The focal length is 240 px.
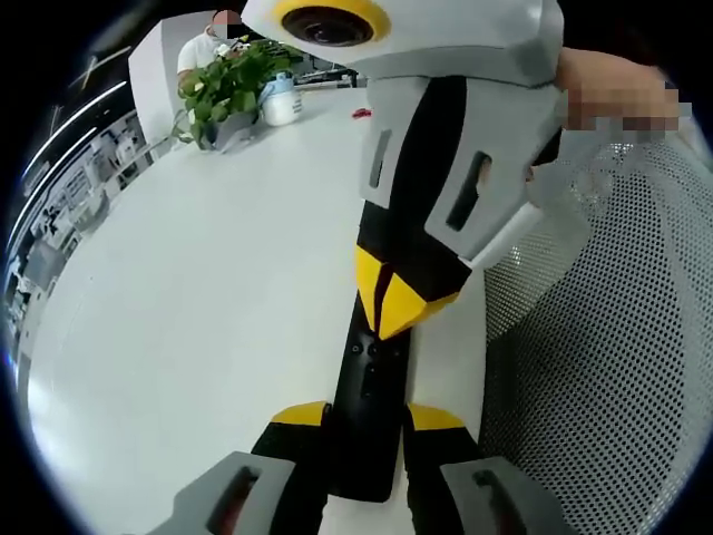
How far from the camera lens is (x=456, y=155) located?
0.068 meters

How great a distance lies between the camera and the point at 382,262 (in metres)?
0.115

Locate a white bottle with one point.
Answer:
(281,100)

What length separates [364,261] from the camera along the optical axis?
4.90 inches

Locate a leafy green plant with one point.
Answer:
(228, 84)

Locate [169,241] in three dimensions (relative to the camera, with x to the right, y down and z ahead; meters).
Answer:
(-0.268, -0.055, 0.232)

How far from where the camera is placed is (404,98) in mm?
77

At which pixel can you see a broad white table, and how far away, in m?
[201,290], 0.189 m

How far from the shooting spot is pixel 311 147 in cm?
36.8

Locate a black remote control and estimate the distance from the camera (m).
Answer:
(373,412), 0.110 m

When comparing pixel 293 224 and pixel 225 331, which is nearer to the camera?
pixel 225 331

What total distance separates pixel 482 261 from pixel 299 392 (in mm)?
137

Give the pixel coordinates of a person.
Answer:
(206, 45)

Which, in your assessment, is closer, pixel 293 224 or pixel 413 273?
pixel 413 273

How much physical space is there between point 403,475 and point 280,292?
0.166 m

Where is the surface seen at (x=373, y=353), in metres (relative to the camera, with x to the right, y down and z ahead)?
(0.004, 0.042, 0.133)

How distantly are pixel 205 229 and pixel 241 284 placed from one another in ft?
0.405

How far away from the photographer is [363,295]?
0.437 feet

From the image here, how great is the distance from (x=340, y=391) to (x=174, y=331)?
0.172 meters

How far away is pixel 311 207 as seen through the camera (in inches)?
9.93

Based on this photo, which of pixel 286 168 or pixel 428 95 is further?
pixel 286 168

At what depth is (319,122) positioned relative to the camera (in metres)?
0.480
